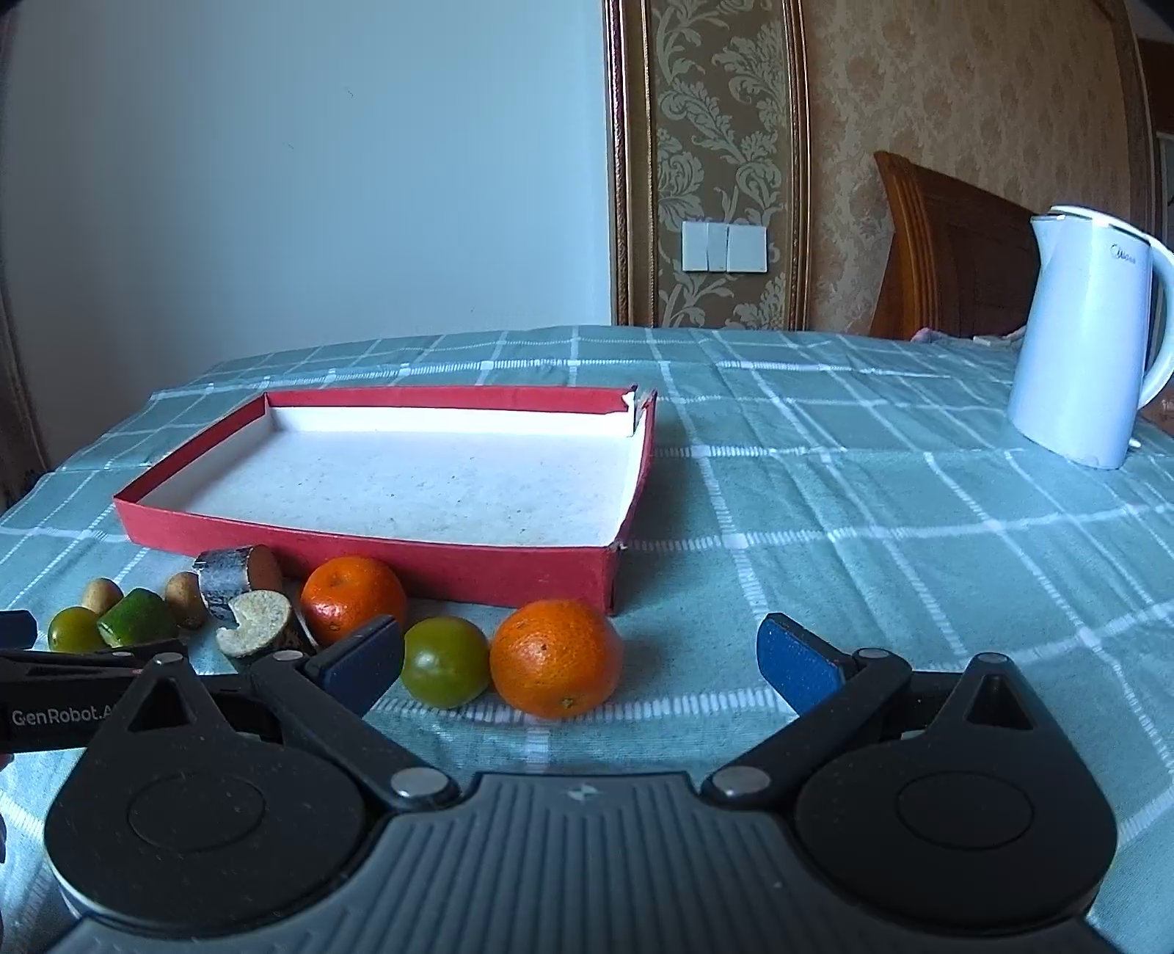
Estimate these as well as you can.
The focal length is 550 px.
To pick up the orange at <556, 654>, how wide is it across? approximately 4.3 cm
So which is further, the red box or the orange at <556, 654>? the red box
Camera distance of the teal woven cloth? approximately 31.9 cm
